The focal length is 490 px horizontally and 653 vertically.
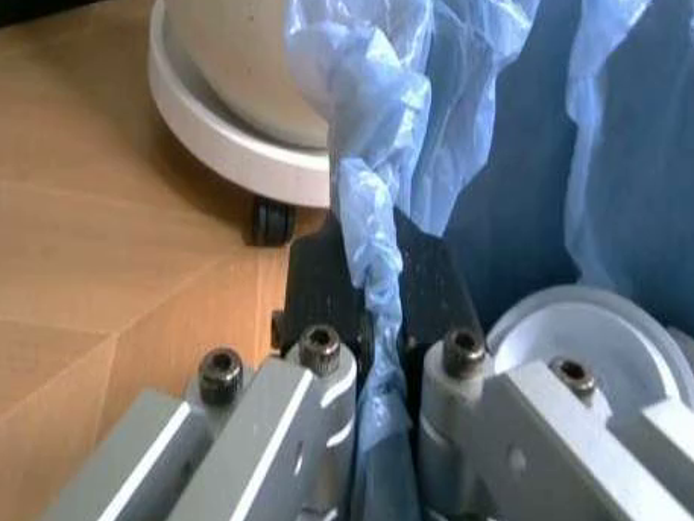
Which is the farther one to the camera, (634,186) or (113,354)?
(113,354)

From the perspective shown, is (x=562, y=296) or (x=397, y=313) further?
(x=562, y=296)

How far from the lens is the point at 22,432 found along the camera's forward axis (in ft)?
1.399

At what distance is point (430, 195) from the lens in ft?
0.479

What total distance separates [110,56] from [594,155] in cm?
72.0

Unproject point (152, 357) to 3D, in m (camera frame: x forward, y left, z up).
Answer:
(0.497, 0.198, -0.074)

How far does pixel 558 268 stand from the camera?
0.235 m

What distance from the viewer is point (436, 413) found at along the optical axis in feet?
0.305

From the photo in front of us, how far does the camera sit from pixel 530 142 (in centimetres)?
19.3

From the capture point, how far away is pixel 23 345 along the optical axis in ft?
1.523

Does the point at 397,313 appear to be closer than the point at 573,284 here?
Yes

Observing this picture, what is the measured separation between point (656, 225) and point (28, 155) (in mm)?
644

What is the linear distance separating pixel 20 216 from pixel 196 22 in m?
0.262

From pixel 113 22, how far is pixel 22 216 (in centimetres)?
34.0

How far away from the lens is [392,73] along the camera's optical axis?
0.349 feet

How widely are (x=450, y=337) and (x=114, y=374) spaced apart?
46.3 centimetres

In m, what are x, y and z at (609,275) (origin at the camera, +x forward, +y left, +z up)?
(0.227, -0.118, -0.005)

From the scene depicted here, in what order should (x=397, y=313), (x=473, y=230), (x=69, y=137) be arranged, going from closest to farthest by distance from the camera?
1. (x=397, y=313)
2. (x=473, y=230)
3. (x=69, y=137)

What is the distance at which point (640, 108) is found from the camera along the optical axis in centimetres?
18.5

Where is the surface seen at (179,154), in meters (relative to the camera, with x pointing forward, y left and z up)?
(0.653, 0.227, 0.109)

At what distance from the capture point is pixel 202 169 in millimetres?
650

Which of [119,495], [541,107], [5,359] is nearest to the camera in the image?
[119,495]

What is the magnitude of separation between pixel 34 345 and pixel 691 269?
1.705 ft
